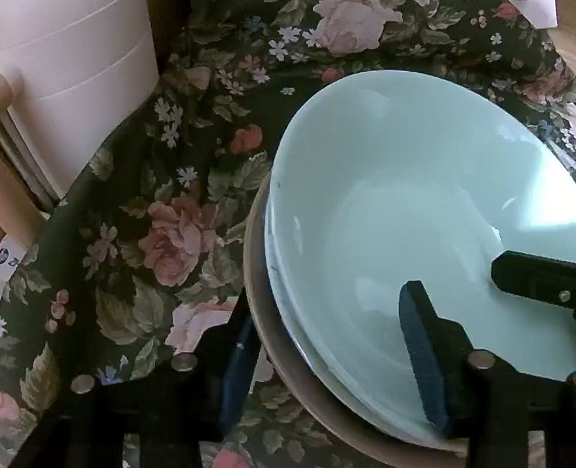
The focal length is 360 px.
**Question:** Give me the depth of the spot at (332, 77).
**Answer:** Approximately 25.5 cm.

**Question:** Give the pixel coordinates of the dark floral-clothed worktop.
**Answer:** (194, 150)

